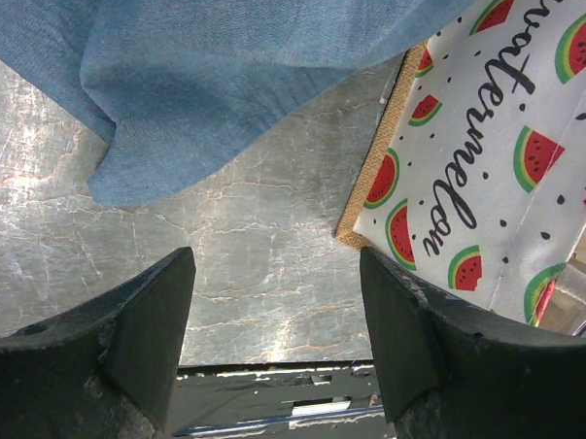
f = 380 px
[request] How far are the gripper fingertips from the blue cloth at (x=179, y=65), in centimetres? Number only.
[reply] 11.8
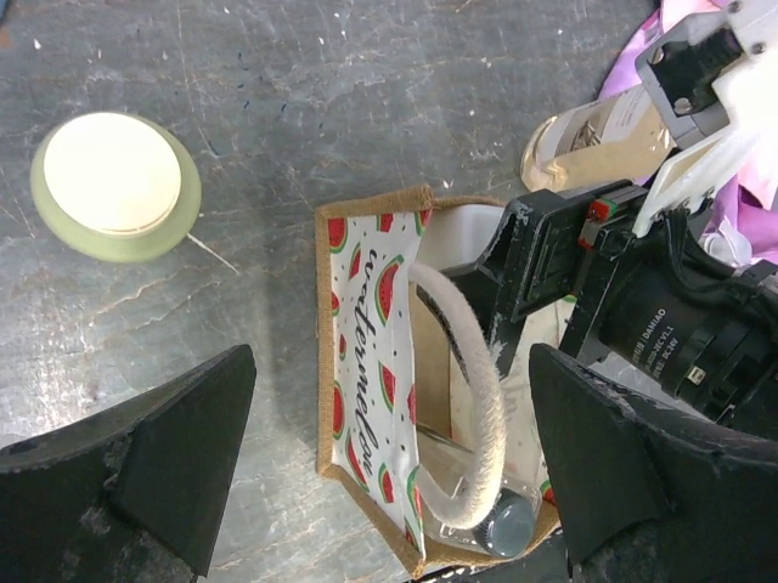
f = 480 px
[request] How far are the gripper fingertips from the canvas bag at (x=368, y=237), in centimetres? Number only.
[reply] 17.6
